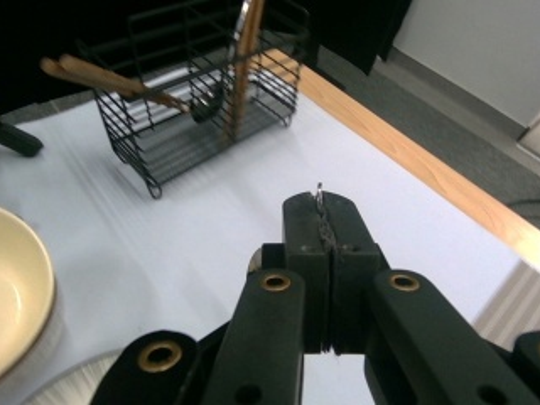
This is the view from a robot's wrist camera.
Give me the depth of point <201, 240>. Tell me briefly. Close to 35.4 cm.
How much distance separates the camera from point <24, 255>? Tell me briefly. 25.1 cm from the camera.
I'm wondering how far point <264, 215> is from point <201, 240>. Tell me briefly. About 6.9 cm apart.
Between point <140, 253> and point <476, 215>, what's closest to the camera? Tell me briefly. point <140, 253>
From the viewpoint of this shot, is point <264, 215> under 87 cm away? yep
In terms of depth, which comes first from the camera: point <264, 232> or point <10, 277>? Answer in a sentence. Point <10, 277> is closest.
